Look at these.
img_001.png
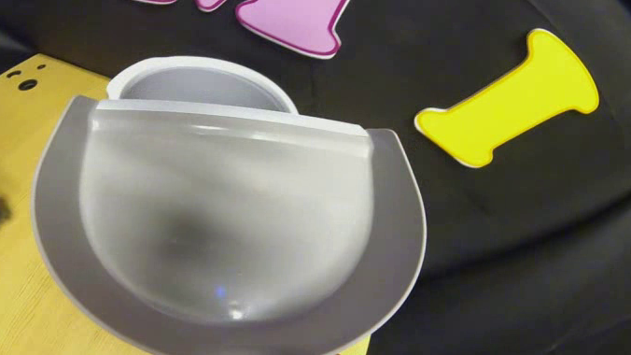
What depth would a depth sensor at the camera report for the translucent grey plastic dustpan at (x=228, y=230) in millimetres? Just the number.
157
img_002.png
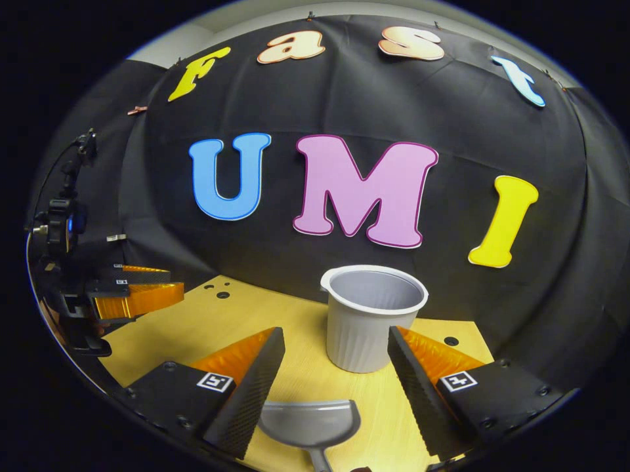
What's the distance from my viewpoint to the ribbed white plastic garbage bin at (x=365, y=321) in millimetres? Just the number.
323
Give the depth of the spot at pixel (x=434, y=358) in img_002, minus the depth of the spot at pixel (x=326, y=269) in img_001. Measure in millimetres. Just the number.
-78
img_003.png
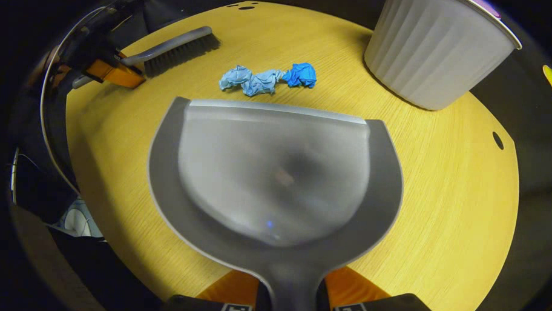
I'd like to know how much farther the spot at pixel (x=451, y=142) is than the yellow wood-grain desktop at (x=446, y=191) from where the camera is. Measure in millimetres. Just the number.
40
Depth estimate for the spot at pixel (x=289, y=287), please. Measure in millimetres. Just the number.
88
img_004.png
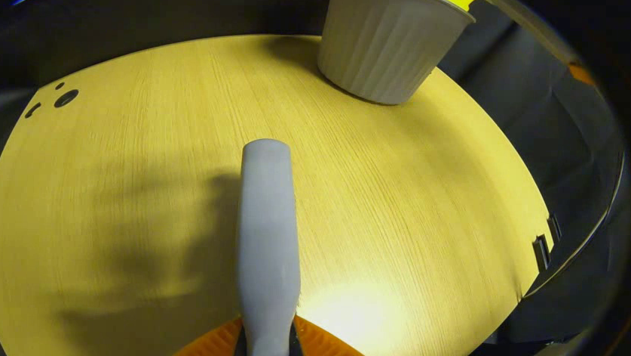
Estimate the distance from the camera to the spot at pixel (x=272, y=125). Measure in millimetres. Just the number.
284
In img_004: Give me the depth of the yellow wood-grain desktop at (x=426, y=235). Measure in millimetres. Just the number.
257
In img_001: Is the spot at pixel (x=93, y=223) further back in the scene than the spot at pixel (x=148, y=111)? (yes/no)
no
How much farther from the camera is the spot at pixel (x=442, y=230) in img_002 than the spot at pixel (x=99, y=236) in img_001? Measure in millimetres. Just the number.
322
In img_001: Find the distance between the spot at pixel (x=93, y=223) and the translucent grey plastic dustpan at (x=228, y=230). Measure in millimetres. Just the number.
77
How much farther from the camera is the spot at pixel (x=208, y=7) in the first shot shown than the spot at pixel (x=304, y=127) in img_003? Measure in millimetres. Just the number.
134
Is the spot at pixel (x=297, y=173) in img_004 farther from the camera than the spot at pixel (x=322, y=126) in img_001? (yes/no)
yes
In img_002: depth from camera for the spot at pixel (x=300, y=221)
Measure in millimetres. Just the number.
566
